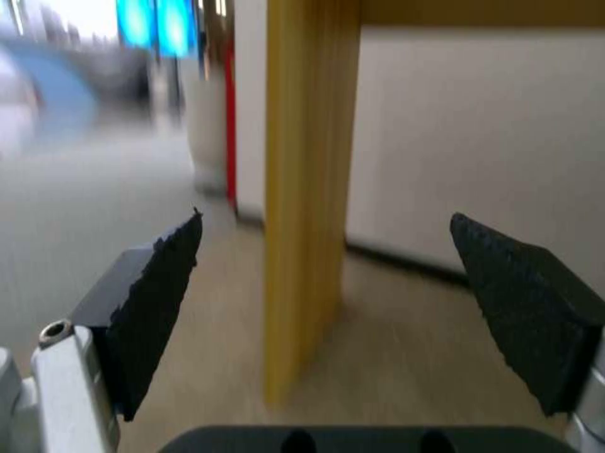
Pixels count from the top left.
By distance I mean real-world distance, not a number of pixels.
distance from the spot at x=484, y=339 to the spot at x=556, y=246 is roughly 30.5 cm
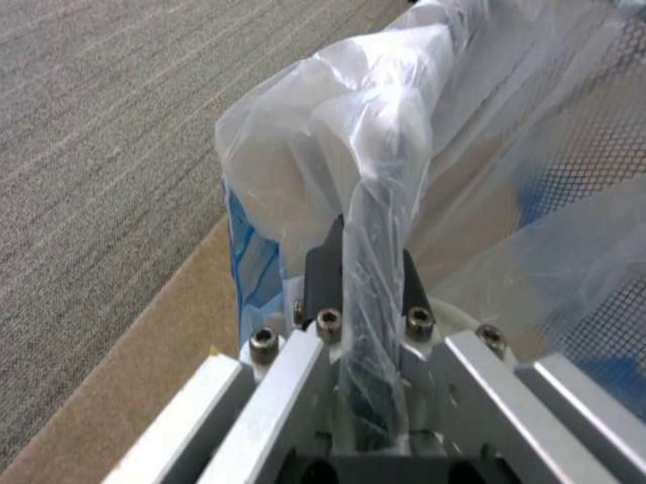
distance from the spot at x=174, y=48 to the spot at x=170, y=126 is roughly 18.6 cm
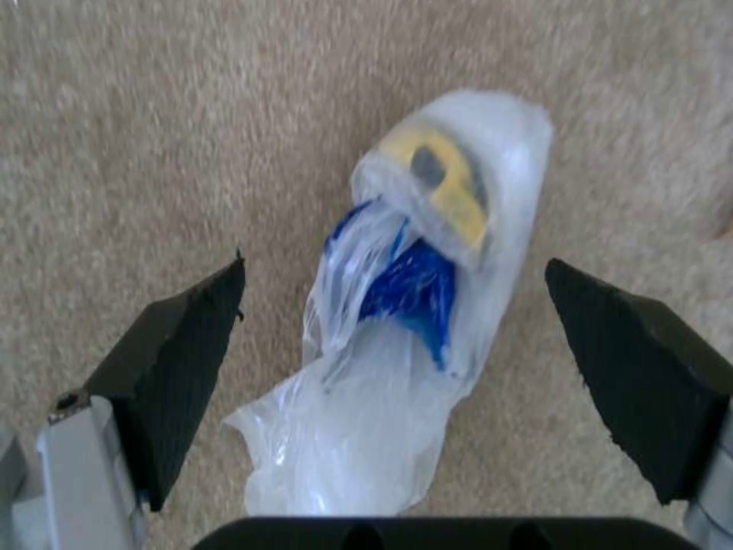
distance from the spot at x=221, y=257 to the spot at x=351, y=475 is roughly 9.1 cm
